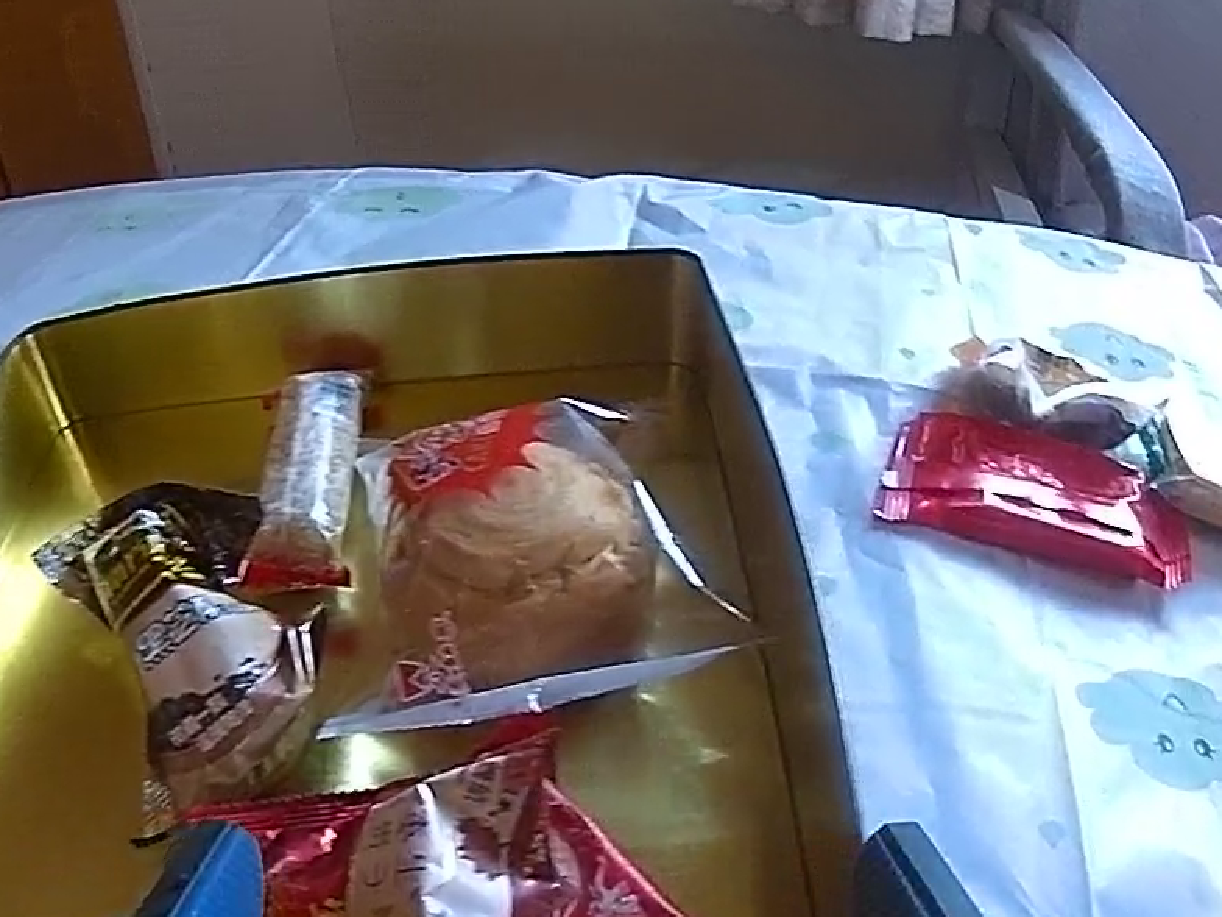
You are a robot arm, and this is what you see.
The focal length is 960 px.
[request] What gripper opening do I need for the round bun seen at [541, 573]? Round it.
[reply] 3 inches
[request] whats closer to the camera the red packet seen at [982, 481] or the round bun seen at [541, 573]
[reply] the round bun
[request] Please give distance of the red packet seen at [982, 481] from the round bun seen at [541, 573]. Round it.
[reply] 7 inches
